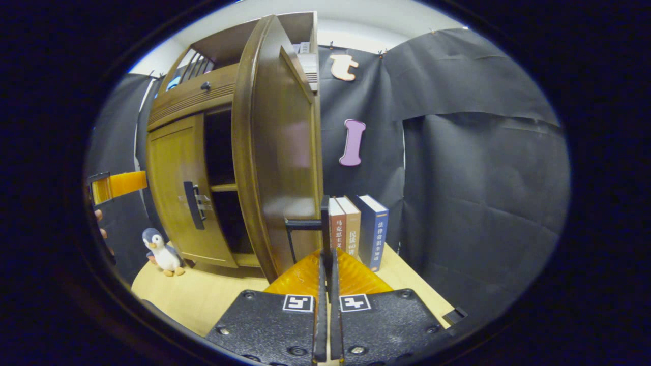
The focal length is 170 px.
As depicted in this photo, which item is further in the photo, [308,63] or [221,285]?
[221,285]

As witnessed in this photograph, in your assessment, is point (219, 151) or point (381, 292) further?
point (219, 151)

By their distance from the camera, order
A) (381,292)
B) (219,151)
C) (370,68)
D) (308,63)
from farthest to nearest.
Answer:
(370,68)
(219,151)
(308,63)
(381,292)

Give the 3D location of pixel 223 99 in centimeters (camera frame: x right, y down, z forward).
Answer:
(-24.1, -23.2, 27.2)

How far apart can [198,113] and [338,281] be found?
47.3 centimetres

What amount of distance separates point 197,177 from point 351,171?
2.891ft

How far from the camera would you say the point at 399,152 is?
1.048 m

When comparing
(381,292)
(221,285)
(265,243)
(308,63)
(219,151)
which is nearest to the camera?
(381,292)

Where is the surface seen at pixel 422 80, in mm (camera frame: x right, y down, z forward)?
(498, -631, 557)

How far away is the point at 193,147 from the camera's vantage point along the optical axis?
299mm

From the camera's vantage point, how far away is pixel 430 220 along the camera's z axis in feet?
2.416

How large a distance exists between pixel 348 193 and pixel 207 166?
2.905 feet

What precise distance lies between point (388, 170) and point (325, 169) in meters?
0.447

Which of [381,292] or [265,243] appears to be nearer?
[381,292]

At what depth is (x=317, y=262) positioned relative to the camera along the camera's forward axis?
0.369ft

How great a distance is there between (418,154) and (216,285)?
3.974 ft

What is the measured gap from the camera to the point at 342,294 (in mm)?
70

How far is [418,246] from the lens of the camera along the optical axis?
0.839 metres

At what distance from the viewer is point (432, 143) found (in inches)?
25.78

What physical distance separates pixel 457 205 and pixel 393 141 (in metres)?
0.672

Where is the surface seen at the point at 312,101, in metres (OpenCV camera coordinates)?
(-0.031, -0.210, 0.308)

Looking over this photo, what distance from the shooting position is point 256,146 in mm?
98

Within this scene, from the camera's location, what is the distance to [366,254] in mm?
509
